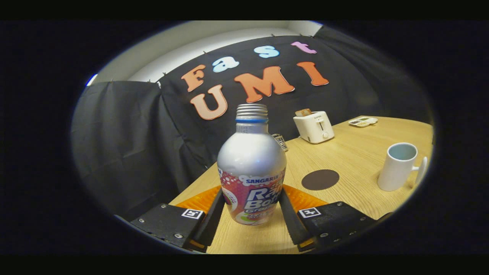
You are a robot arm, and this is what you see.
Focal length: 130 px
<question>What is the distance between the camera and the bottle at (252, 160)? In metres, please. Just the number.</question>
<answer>0.093</answer>
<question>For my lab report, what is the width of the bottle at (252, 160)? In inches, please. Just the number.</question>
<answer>2.3</answer>
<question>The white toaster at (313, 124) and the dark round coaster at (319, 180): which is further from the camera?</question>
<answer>white toaster</answer>
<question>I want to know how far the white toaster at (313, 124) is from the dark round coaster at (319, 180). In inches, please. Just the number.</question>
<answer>12.3</answer>
